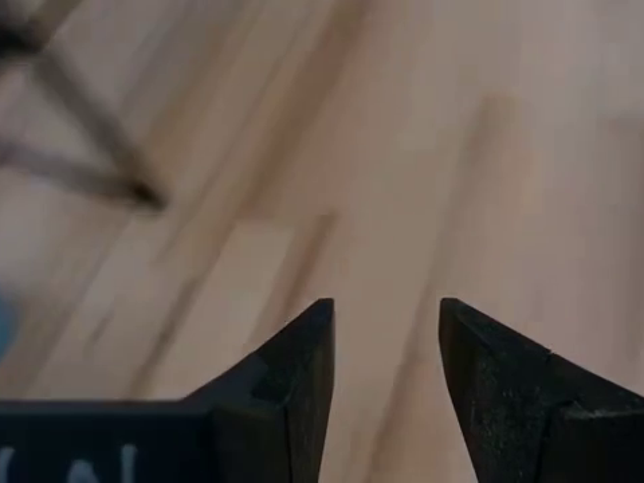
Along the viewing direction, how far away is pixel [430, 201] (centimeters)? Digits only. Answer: 29.7
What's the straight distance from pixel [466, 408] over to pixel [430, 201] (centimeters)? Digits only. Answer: 22.5
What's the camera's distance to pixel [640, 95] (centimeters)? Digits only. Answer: 32.2
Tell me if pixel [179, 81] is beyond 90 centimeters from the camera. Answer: No
